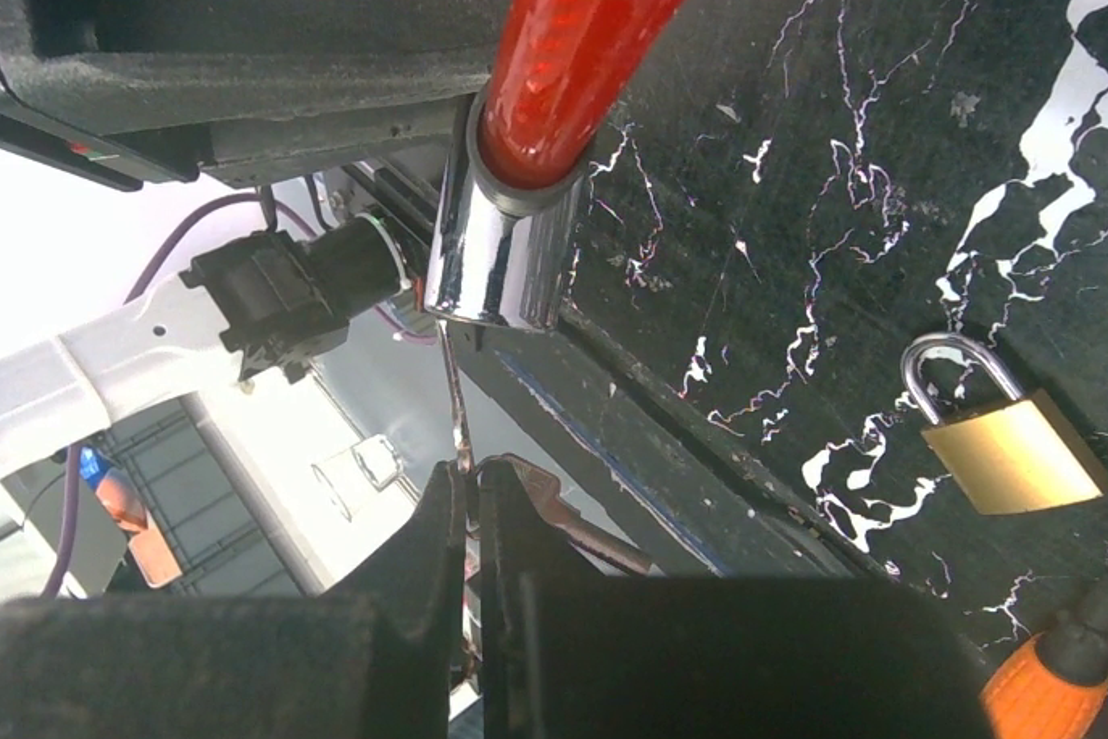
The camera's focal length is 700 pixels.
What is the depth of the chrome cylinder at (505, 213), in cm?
11.7
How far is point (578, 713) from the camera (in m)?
0.031
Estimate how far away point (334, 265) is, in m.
0.476
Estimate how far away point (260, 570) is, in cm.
242.6
